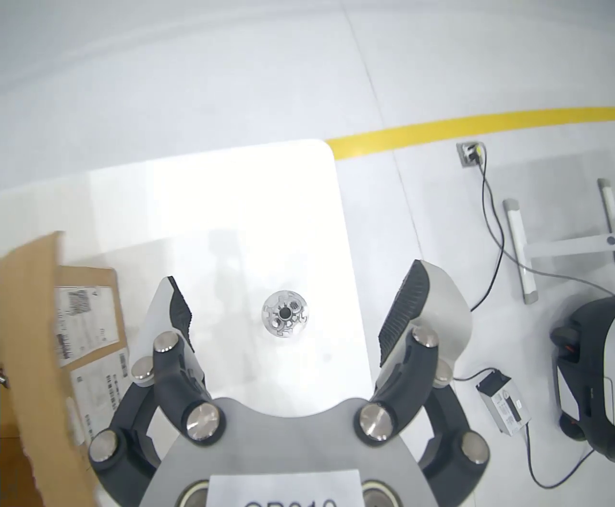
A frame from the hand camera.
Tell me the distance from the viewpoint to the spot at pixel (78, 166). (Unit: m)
0.808 m
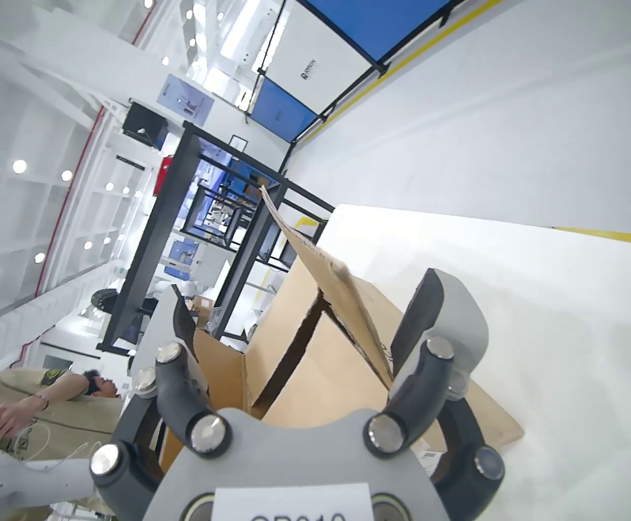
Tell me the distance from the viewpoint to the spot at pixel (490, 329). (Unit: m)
0.256 m
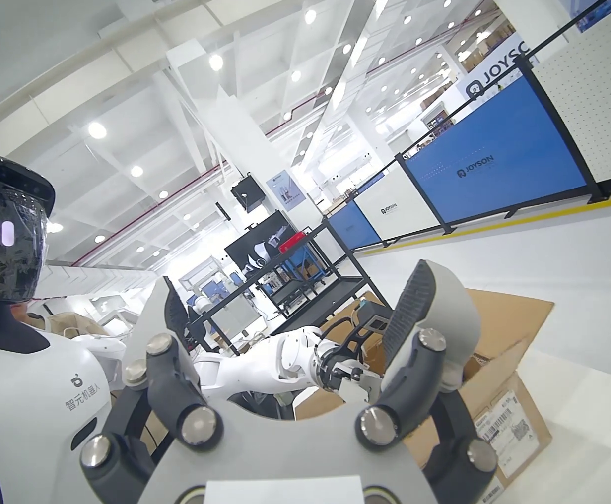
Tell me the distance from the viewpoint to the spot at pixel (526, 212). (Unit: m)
2.129 m
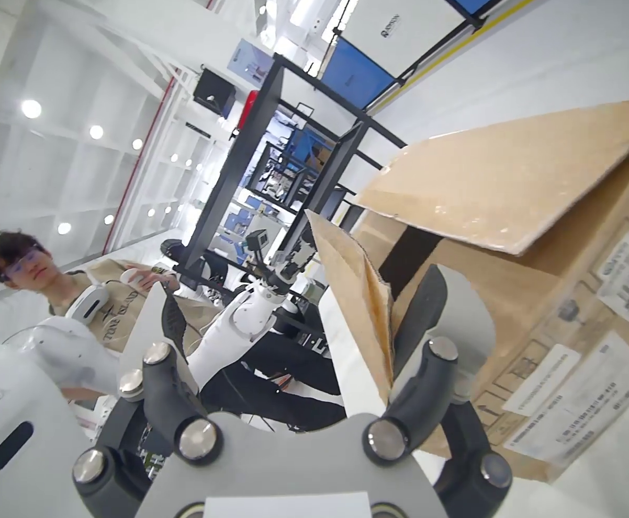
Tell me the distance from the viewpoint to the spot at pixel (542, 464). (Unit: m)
0.193 m
